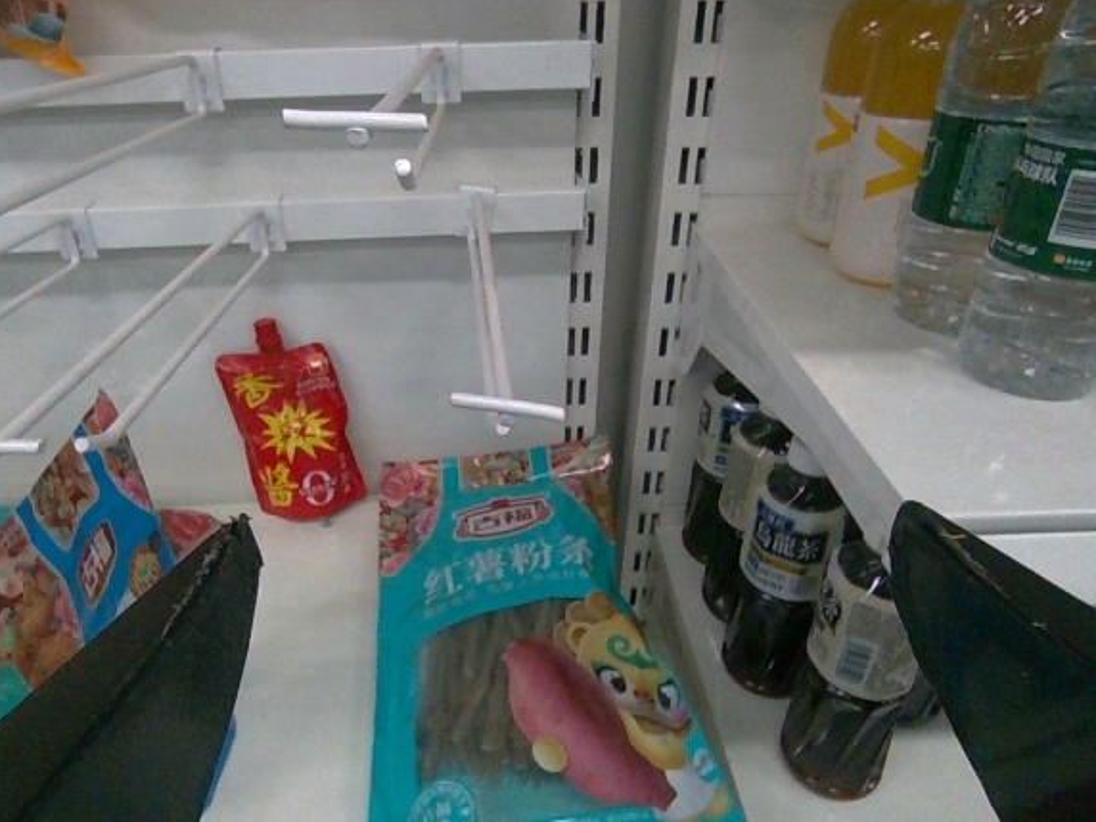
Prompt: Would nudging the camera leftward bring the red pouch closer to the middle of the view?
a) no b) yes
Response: b) yes

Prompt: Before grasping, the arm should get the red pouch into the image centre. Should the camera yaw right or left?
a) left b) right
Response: a) left

